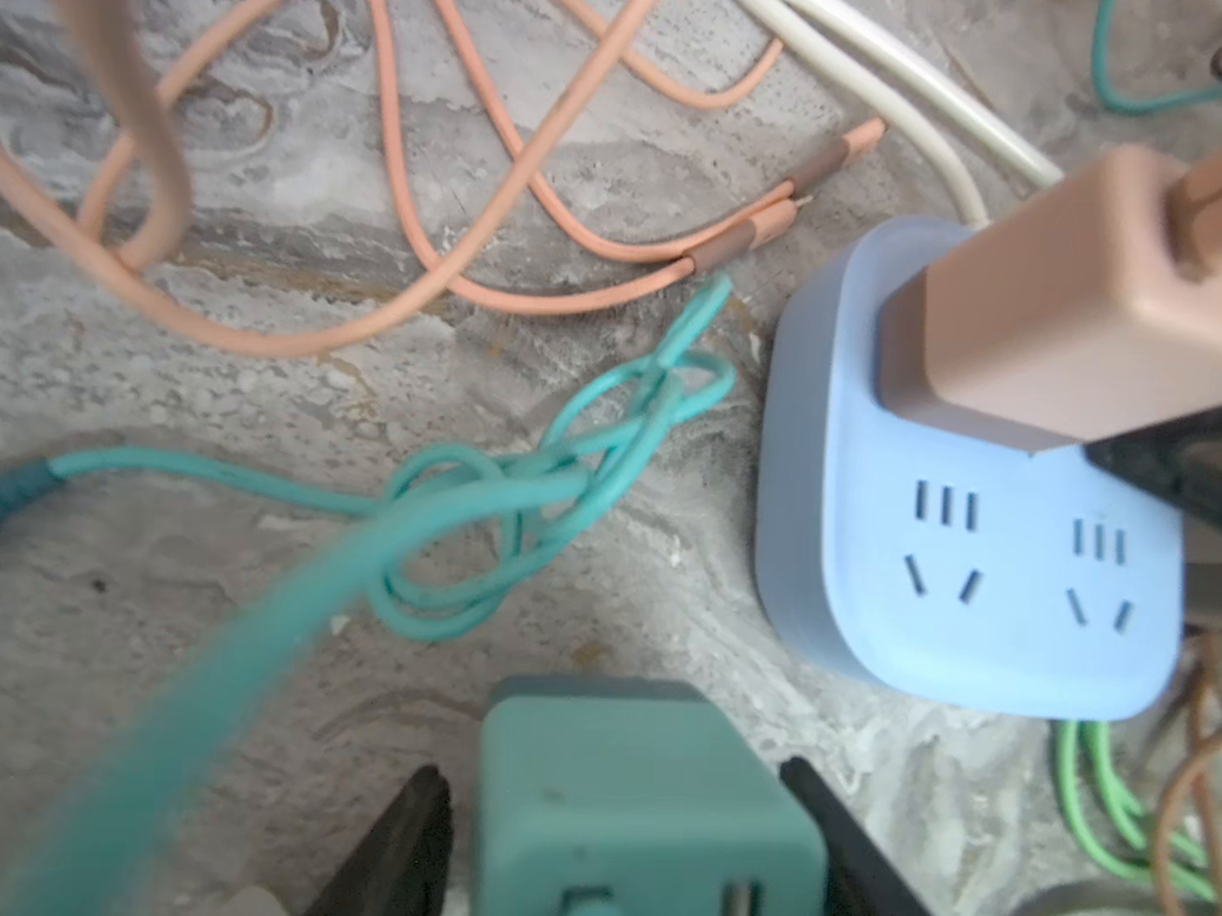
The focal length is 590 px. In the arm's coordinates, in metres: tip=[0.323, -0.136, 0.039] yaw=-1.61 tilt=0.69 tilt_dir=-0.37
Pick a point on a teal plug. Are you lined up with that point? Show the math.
Teal plug: at (647, 844)
Going straight down, the gripper lands at: (607, 794)
Error right in the picture: about -0.004 m
Error up in the picture: about 0.005 m (as if seen from straight overhead; perspective puts the point's pixel below the landing spot)
Picture right, in the arm's axes = (cos(yaw), sin(yaw)) = (cos(-1.61), sin(-1.61)) = (-0.039, -0.999)
Picture up, in the arm's axes = (-sin(yaw), cos(yaw)) = (0.999, -0.039)
Move = error right * picture right + error up * picture up = -0.004 * (-0.039, -0.999) + 0.005 * (0.999, -0.039) = (0.005, 0.004) m
New position = tip + move = (0.323, -0.136) + (0.005, 0.004) = (0.328, -0.132) m
Distance to move = sqrt(0.005^2 + 0.004^2) = 0.006 m
Lined up (within 0.02 m)? 0.006 < 0.02, so yes
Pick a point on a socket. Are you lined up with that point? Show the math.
Socket: at (966, 569)
Going straight down, the gripper lands at: (607, 794)
Error right in the picture: about 0.075 m
Error up in the picture: about 0.033 m
Picture right, in the arm's axes = (cos(yaw), sin(yaw)) = (cos(-1.61), sin(-1.61)) = (-0.039, -0.999)
Picture up, in the arm's axes = (-sin(yaw), cos(yaw)) = (0.999, -0.039)
Move = error right * picture right + error up * picture up = 0.075 * (-0.039, -0.999) + 0.033 * (0.999, -0.039) = (0.030, -0.076) m
New position = tip + move = (0.323, -0.136) + (0.030, -0.076) = (0.353, -0.212) m
Distance to move = sqrt(0.030^2 + (-0.076)^2) = 0.082 m
Lined up (within 0.02 m)? 0.082 >= 0.02, so no
